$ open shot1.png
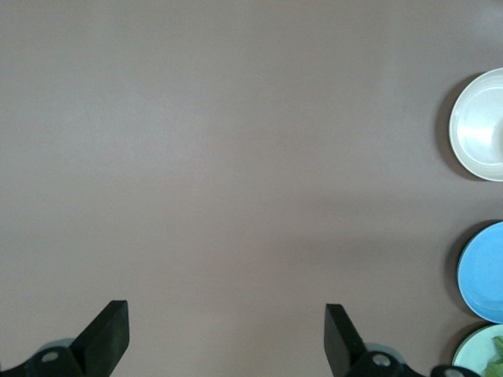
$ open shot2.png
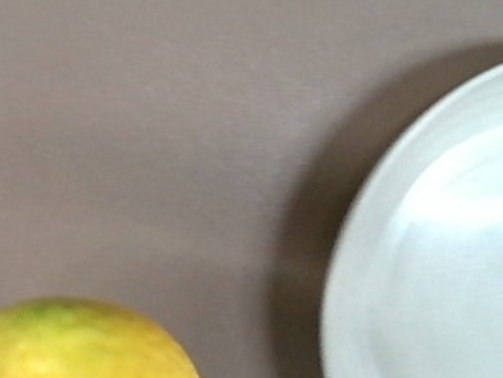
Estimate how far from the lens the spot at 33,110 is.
25.3 centimetres.
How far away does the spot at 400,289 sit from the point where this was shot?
30.3 centimetres.
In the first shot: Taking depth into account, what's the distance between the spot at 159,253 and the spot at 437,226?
52.5 centimetres.
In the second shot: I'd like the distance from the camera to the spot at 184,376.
14.7 centimetres.
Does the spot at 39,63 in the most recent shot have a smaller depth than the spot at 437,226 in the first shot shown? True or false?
True.
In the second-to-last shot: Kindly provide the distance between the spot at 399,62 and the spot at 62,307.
77.4 centimetres.
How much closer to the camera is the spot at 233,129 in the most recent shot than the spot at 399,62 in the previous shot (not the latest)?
31.8 centimetres.
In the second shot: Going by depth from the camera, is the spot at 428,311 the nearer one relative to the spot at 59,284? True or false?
False.
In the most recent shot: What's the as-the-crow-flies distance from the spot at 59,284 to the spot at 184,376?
13.2 centimetres.
